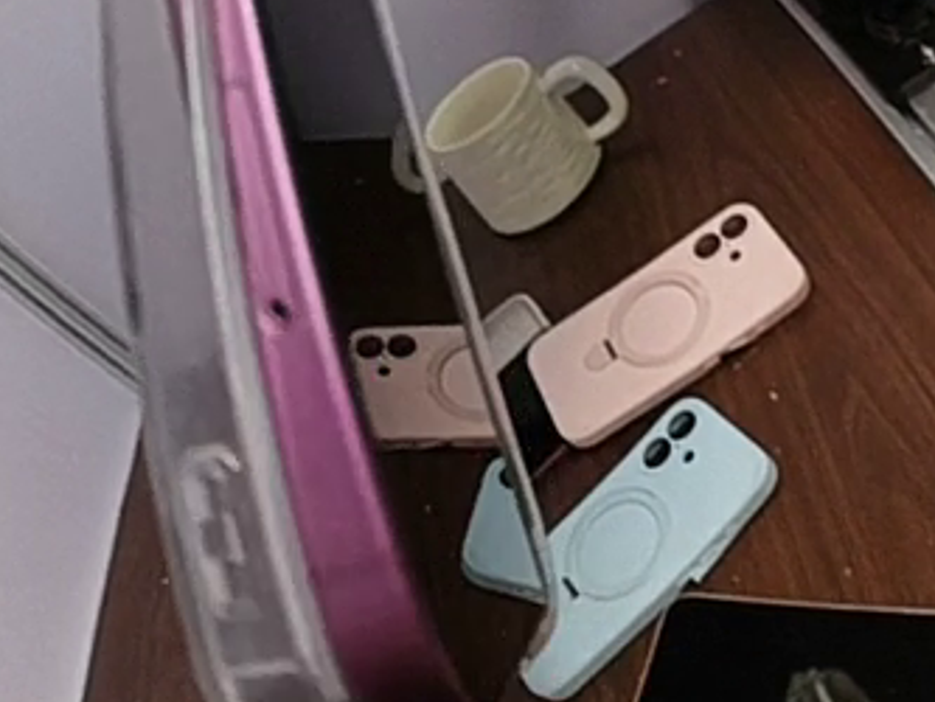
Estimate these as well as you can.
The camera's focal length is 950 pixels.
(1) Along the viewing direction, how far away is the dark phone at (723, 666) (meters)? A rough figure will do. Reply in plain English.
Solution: The dark phone at (723, 666) sits 0.35 meters from the camera.
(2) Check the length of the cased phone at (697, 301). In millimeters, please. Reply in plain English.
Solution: Along its longest axis, the cased phone at (697, 301) measures 149 millimeters.
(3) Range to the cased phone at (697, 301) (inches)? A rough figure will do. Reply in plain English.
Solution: The depth of the cased phone at (697, 301) is 19 inches.
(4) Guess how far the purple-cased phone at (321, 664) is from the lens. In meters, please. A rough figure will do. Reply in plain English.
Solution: In camera coordinates, the purple-cased phone at (321, 664) has a depth of 0.06 meters.
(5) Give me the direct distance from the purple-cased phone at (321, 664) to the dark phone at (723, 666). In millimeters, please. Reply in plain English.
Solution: The straight-line distance between the purple-cased phone at (321, 664) and the dark phone at (723, 666) is 333 millimeters.
